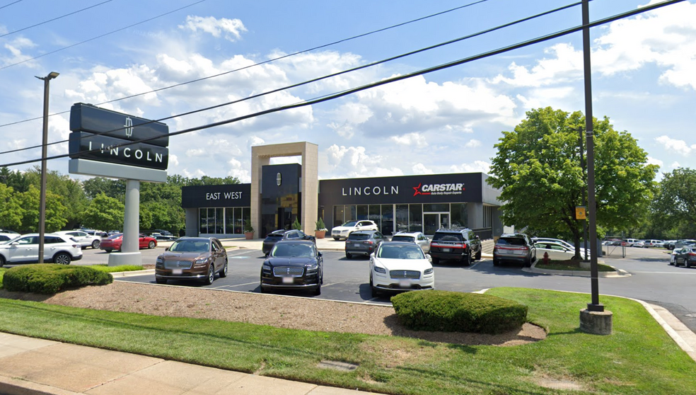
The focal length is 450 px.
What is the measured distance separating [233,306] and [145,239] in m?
27.6

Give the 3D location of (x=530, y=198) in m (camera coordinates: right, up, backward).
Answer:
(8.61, -0.05, -21.14)

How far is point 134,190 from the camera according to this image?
65.6 feet

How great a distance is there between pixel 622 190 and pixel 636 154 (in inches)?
93.3

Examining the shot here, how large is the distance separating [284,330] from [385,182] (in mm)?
31960

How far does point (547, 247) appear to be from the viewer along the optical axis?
1035 inches

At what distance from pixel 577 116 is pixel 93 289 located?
2254cm

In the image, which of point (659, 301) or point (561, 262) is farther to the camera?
point (561, 262)

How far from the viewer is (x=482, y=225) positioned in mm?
38406

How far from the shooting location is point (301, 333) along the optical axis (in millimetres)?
7961

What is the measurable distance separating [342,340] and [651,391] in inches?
167

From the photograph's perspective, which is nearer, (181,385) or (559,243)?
(181,385)

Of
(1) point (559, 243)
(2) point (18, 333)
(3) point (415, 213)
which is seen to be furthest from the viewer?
(3) point (415, 213)

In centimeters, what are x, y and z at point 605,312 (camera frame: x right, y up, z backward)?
(464, -207, -809)

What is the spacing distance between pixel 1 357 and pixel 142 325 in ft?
7.31

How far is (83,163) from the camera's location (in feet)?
58.9

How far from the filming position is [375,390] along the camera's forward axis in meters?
5.48

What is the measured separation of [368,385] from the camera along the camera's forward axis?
558cm

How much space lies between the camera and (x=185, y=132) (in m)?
11.0

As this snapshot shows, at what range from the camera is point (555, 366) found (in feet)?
20.2

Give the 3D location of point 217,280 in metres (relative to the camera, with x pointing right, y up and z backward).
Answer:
(-4.63, -2.95, -15.93)

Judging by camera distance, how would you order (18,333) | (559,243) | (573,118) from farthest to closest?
(559,243), (573,118), (18,333)

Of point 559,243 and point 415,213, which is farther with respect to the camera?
point 415,213
